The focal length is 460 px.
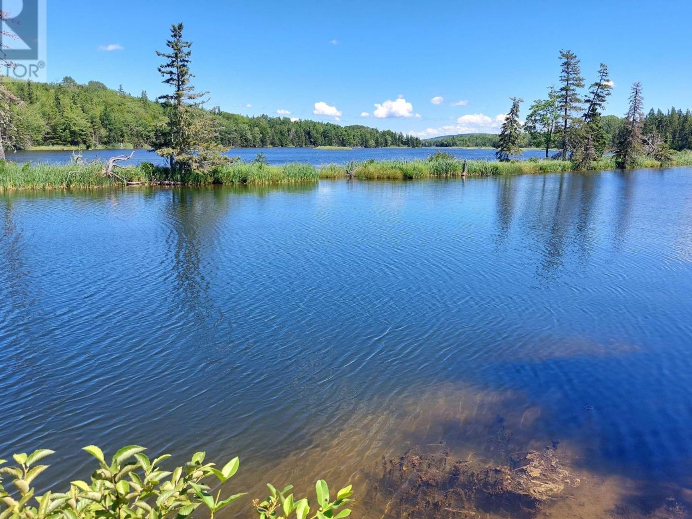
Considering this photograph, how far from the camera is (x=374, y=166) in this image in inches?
1661

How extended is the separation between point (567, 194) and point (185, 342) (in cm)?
3039

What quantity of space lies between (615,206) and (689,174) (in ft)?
102

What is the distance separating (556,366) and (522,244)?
31.8 feet

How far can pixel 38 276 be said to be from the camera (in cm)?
1188

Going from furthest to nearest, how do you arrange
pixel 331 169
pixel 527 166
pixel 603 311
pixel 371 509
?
pixel 527 166
pixel 331 169
pixel 603 311
pixel 371 509

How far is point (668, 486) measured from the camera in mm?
5257

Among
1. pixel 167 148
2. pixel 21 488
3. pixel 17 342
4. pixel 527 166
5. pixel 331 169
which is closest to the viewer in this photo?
pixel 21 488

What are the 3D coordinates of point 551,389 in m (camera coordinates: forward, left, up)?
(7.33, -3.29, -2.09)

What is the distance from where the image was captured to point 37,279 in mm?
11623

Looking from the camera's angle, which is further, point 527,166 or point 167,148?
point 527,166

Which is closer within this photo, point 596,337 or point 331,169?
point 596,337

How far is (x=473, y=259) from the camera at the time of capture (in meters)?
14.7

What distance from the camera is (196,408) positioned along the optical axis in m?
6.56

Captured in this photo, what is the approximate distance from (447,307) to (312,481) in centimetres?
611

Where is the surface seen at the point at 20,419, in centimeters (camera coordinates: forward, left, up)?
(616, 444, -218)

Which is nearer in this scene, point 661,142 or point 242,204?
point 242,204

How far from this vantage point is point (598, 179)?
142 feet

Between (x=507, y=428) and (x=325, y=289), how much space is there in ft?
20.1

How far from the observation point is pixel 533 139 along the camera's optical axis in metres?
71.1

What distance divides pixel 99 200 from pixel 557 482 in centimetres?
2709

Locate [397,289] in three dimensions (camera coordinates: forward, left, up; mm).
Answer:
(11661, -1316, -780)

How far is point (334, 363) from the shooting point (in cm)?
797
